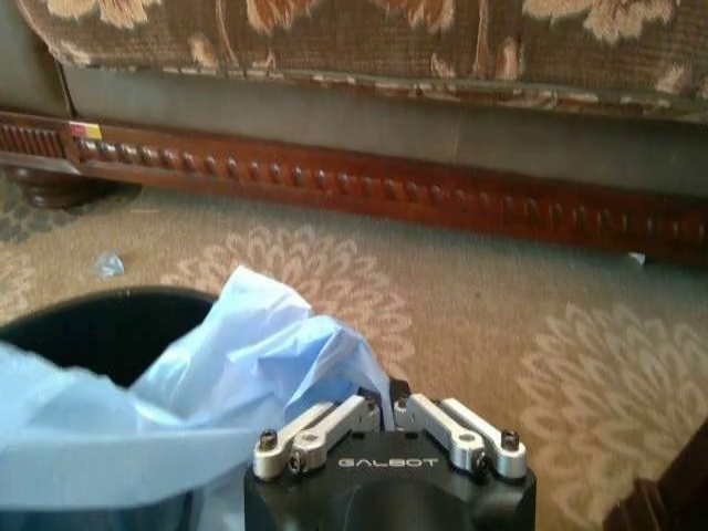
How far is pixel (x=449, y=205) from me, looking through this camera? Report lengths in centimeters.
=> Roughly 61.0 centimeters from the viewpoint.
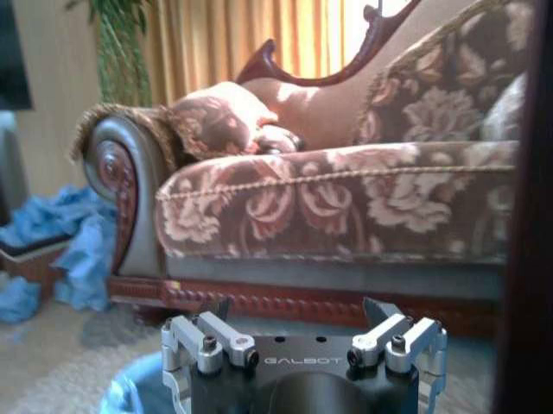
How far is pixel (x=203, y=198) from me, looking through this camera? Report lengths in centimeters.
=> Roughly 83.2 centimeters from the viewpoint.
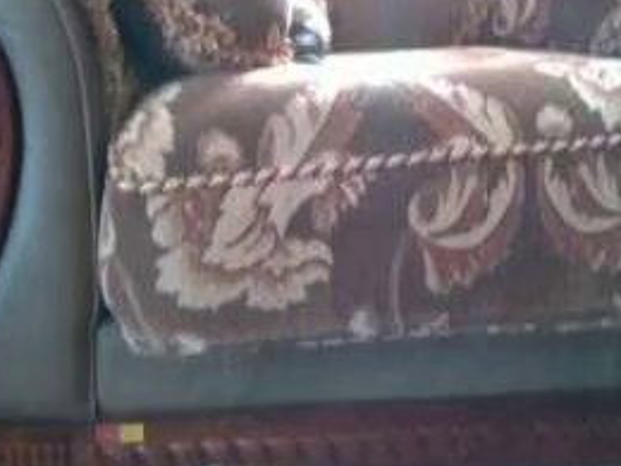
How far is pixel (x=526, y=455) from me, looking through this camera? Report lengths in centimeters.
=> Roughly 101.4 centimeters from the viewpoint.
